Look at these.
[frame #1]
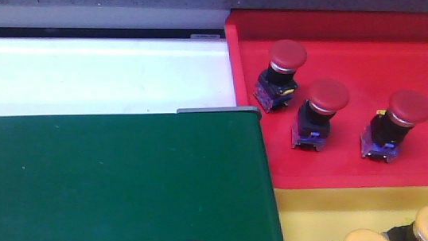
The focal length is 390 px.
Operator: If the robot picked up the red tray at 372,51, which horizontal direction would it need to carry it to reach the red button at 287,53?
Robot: Left
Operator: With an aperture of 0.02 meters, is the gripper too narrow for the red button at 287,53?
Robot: Yes
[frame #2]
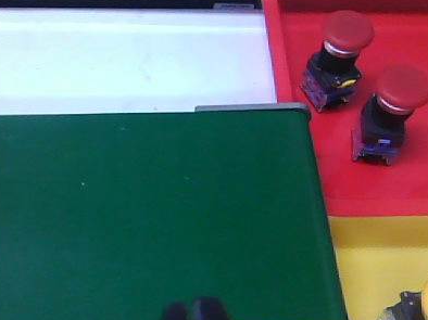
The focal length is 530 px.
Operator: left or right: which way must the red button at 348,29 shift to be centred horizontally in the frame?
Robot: Left
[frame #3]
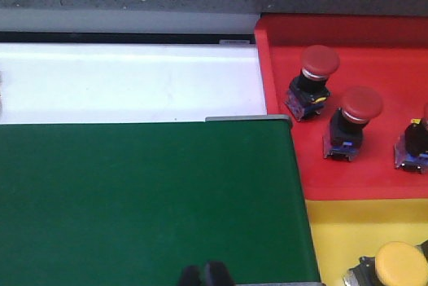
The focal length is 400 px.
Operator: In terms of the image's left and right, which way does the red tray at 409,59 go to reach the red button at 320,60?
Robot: Left
